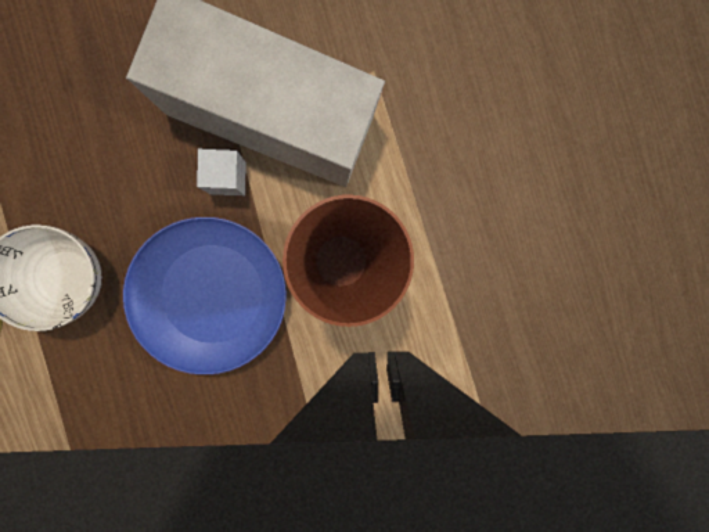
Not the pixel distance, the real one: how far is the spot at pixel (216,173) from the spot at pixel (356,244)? Approx. 14 centimeters.
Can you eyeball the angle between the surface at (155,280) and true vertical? Approx. 65 deg.
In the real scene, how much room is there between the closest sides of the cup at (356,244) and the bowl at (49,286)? Approx. 18 centimeters.
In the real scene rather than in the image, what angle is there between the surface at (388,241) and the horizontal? Approx. 83 deg.
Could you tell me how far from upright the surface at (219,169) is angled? Approx. 90 deg.
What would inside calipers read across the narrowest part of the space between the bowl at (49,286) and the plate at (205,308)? Approx. 2 centimeters.
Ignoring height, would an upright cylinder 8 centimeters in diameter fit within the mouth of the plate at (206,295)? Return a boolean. True
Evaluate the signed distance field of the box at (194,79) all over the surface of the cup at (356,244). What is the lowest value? Approx. 4 centimeters.
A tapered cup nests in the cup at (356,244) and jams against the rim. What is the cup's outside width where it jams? Approx. 8 centimeters.
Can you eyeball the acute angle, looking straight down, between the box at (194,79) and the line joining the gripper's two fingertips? Approx. 22 deg.
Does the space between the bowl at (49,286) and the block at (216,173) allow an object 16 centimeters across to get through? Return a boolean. False
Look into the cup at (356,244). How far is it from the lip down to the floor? Approx. 12 centimeters.
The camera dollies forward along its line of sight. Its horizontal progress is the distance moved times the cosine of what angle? Approx. 85 deg.
